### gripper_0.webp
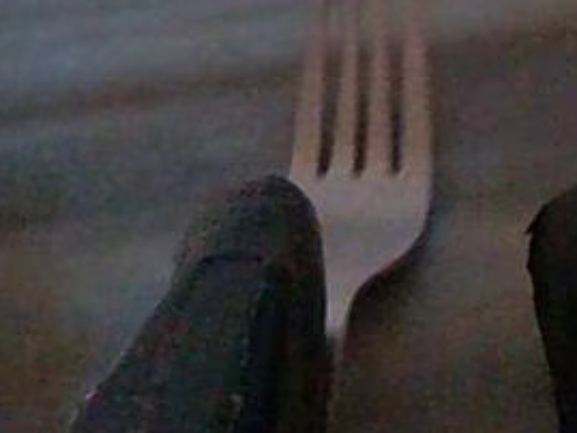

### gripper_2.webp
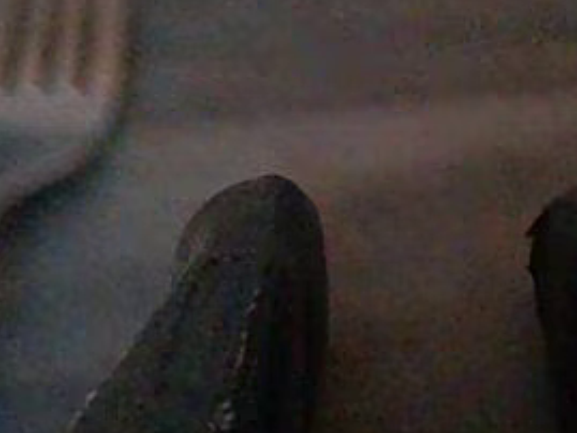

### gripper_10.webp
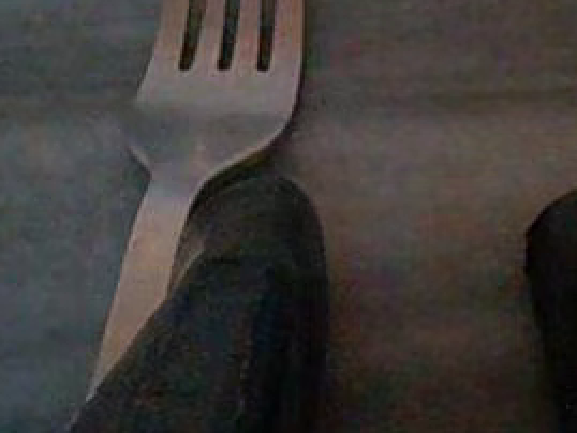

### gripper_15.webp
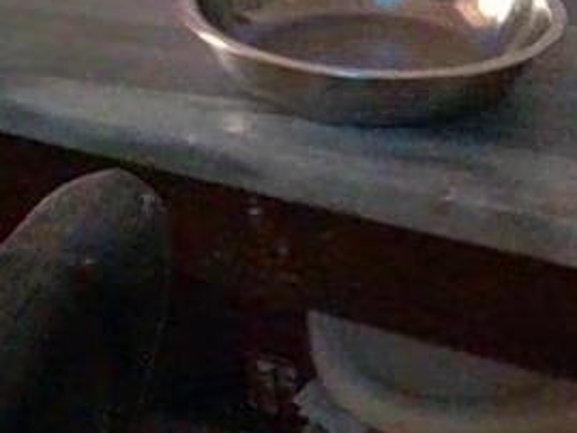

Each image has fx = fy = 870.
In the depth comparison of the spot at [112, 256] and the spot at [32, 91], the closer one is the spot at [112, 256].
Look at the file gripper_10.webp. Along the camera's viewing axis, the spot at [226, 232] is 0.093 m out.
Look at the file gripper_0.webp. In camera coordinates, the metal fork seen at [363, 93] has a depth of 0.137 m.
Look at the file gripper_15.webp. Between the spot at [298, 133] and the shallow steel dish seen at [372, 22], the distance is 0.091 m.
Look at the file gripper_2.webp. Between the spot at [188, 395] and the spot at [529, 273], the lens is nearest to the spot at [188, 395].
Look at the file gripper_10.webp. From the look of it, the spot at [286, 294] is 0.081 m from the camera.
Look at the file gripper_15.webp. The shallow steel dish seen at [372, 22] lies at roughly 0.356 m from the camera.
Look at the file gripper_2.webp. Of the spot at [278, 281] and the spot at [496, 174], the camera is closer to the spot at [278, 281].
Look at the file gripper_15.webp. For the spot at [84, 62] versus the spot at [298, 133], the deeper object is the spot at [84, 62].
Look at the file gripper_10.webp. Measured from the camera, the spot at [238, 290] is 0.078 m away.
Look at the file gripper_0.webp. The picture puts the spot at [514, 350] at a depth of 0.100 m.
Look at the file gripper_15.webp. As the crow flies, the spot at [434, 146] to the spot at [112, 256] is 0.209 m.
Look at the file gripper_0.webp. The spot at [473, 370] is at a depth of 0.099 m.
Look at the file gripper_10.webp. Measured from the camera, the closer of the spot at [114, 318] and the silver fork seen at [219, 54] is the spot at [114, 318].
